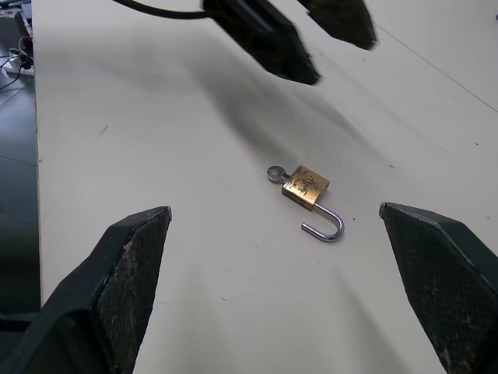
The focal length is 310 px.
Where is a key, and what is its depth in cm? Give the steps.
Position in the image: (276, 174)
Endpoints: (267, 174), (288, 174)
Size in the image = 288 − 267 = 21 px
Actual size ≈ 1.5 cm
Depth = focal length × actual size / size in the image = 310 × 1.5 / 21 = 22.1 cm
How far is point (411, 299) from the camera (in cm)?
8.5
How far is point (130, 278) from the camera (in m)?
0.07
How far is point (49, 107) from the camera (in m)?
0.24
